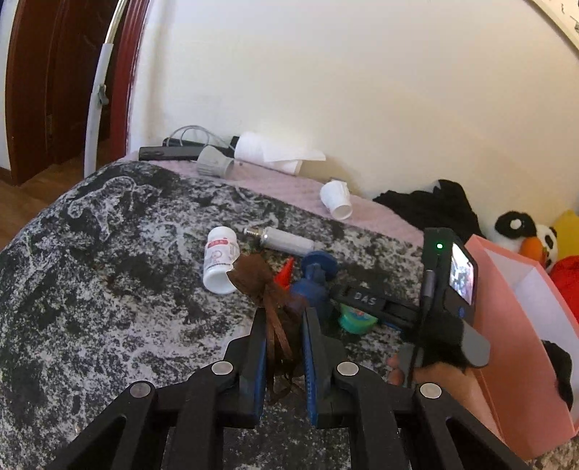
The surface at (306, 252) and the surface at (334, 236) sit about 9.5 cm from each other.
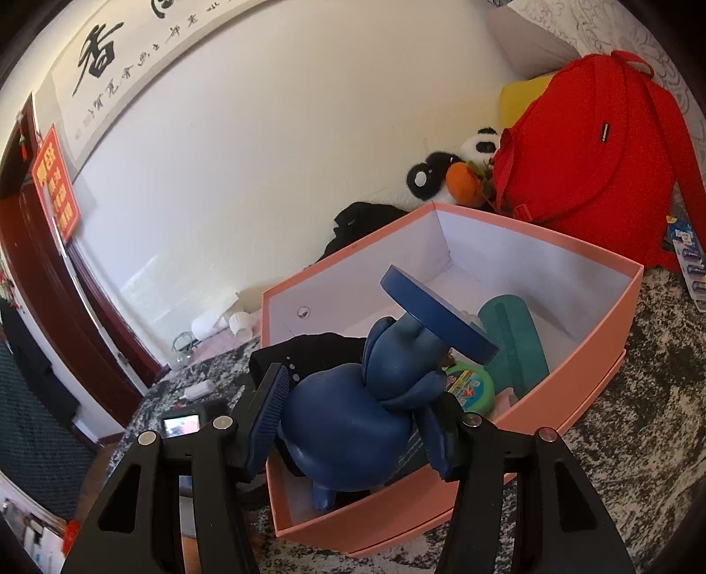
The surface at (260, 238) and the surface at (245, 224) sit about 5.9 cm from each other.
